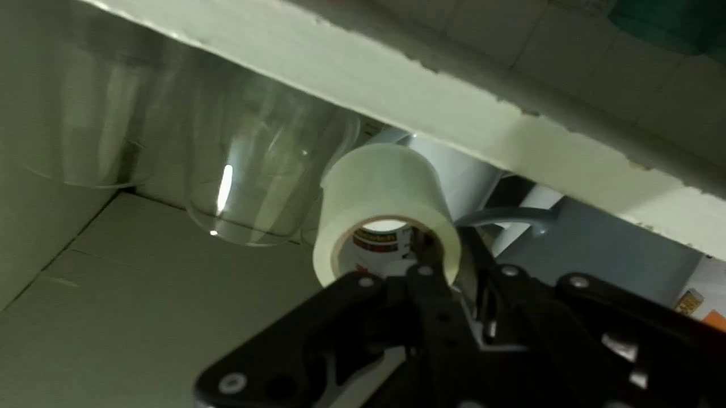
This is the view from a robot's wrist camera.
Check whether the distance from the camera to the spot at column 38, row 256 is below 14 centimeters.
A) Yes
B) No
B)
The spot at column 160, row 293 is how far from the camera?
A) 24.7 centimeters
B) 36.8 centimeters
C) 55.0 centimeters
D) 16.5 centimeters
B)
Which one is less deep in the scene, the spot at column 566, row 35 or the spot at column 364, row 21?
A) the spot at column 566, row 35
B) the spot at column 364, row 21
B)
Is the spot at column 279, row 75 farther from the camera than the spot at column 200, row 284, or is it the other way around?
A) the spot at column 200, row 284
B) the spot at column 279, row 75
A)
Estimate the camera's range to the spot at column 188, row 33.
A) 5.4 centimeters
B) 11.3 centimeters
B)
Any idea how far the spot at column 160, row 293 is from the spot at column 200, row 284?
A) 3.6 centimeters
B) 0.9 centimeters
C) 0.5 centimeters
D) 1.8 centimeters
A)
